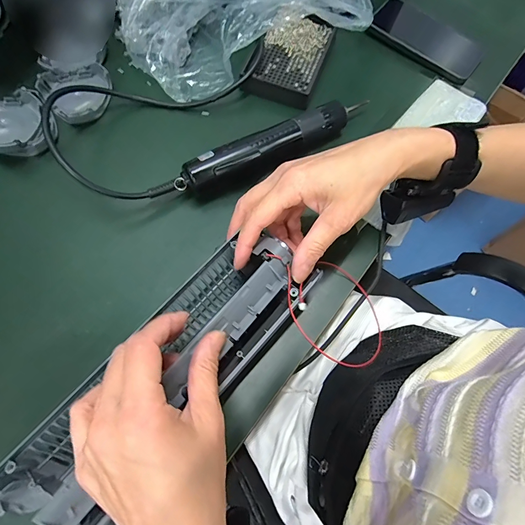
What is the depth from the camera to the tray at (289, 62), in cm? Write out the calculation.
Edge pixels: (312, 16), (277, 102)
Physical size parallel to the image plane ≈ 11.9 cm
Size in the image = sqrt((312 - 277)^2 + (102 - 16)^2) = 93 px
Focal length ≈ 340 px
Depth = focal length * physical size / size in the image = 340 * 11.9 / 93 = 43.5 cm
